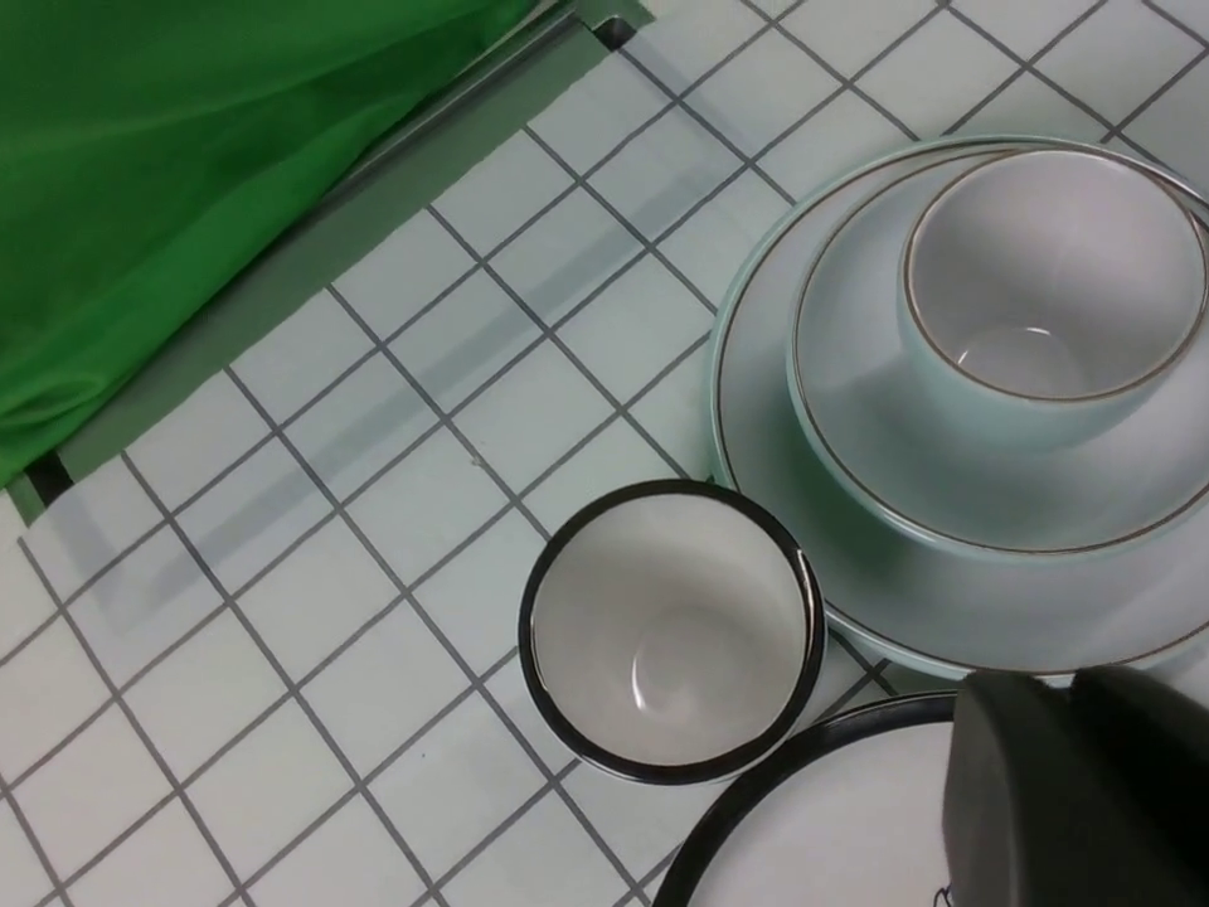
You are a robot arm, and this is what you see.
the bowl at (1054, 260) span across (centimeters)	7.2
